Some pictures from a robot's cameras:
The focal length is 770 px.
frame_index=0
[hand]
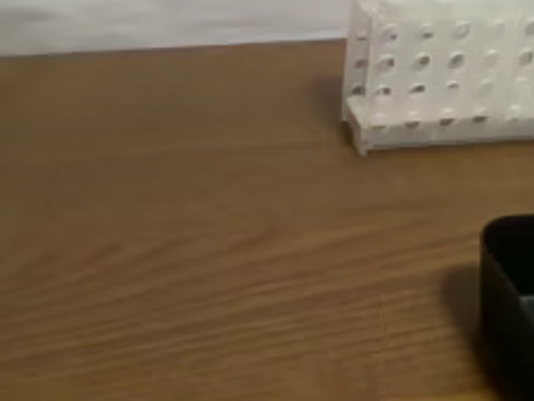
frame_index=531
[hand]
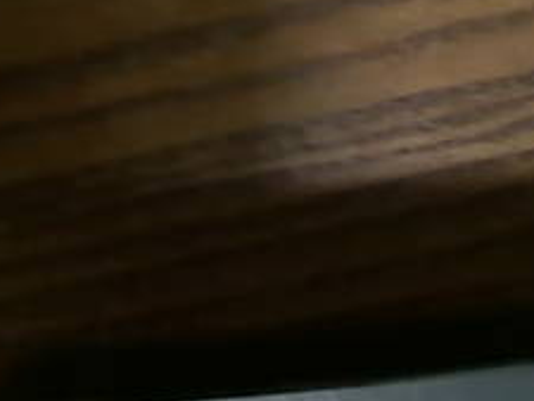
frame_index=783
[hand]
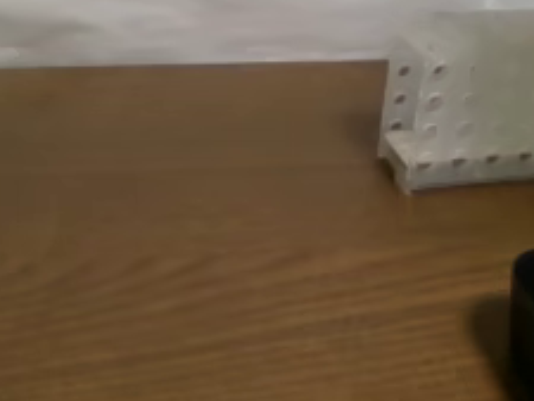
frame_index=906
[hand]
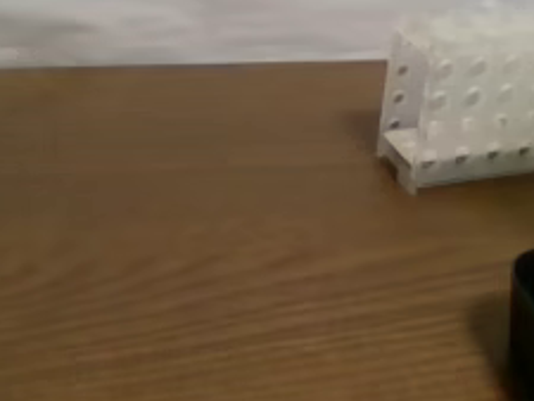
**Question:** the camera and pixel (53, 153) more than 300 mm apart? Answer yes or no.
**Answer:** Yes.

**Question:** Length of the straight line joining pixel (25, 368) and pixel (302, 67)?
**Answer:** 375 mm.

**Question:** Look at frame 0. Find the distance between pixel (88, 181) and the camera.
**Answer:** 457 mm.

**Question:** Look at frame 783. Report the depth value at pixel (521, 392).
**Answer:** 347 mm.

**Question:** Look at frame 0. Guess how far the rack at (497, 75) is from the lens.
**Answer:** 471 mm.

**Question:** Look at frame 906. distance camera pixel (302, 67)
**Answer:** 635 mm.

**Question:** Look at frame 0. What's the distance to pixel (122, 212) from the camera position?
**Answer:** 432 mm.

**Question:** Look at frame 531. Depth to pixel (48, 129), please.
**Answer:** 139 mm.

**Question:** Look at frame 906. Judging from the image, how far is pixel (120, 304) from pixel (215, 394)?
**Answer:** 74 mm.

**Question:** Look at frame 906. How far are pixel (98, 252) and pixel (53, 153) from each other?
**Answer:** 118 mm.

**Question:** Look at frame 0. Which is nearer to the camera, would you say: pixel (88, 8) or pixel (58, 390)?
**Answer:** Pixel (58, 390).

